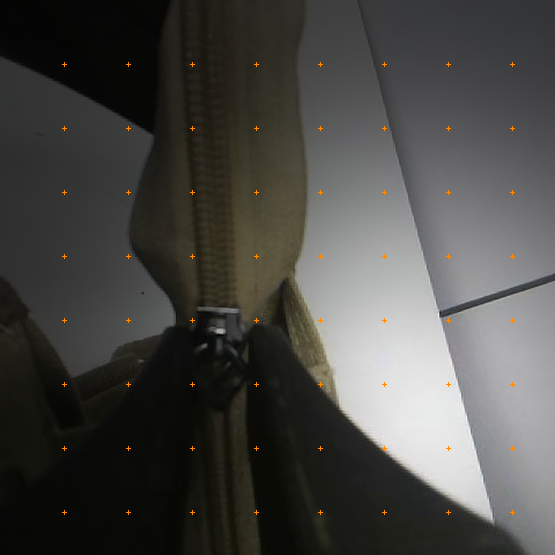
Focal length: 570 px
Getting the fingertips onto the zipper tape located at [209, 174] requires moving 2 mm to the left, 45 mm up and 2 mm back.
